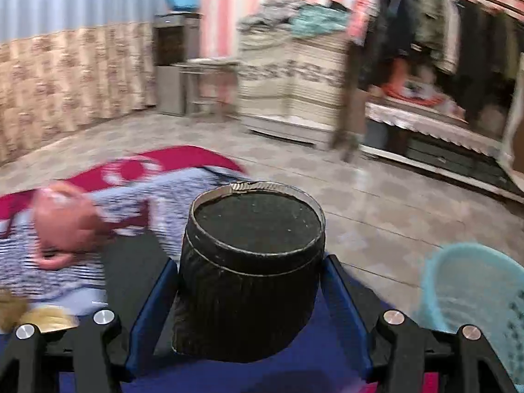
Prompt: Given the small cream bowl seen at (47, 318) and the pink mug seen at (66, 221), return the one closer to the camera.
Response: The small cream bowl is closer to the camera.

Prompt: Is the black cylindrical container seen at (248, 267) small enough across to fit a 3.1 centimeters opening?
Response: Nope.

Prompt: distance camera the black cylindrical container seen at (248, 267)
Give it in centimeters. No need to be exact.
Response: The depth is 9 centimeters.

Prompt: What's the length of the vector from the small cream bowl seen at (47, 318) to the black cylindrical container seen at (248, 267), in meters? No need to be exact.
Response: roughly 0.23 meters

